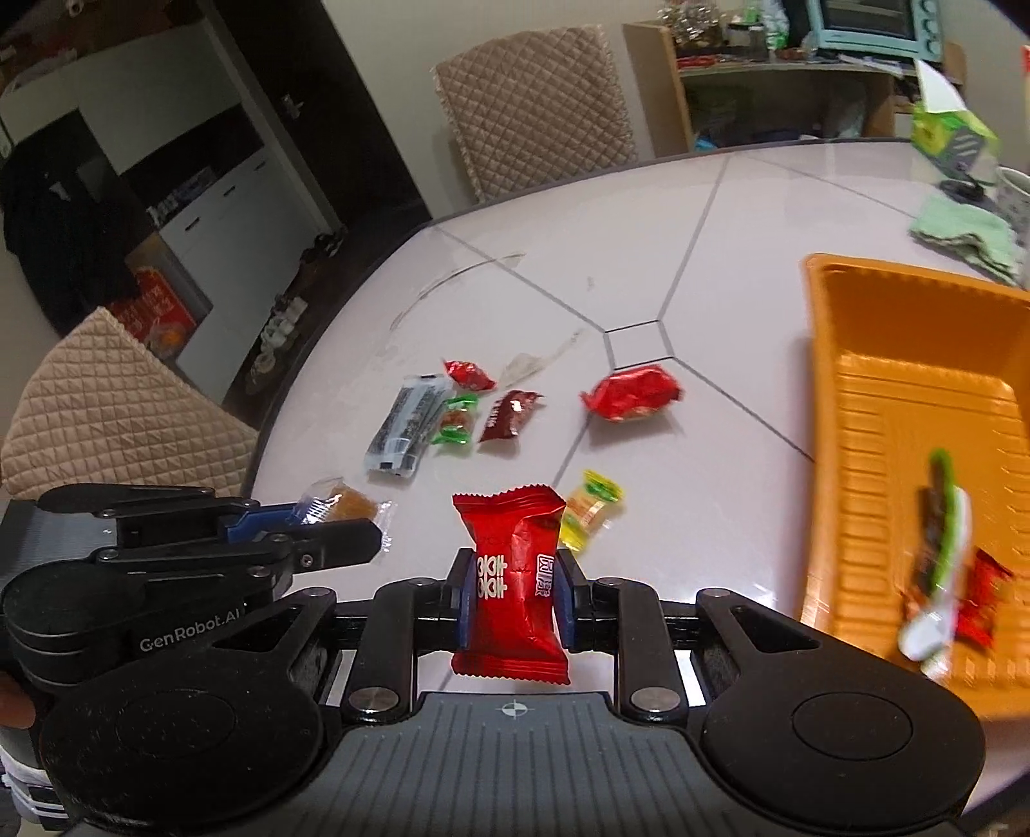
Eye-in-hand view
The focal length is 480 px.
The dark red foil snack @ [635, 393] is fixed in place; which horizontal direction should the orange tray @ [920, 358] be shifted to reach it? left
Hey, can you tell me if the dark red foil snack is narrower than 2.6 inches? yes
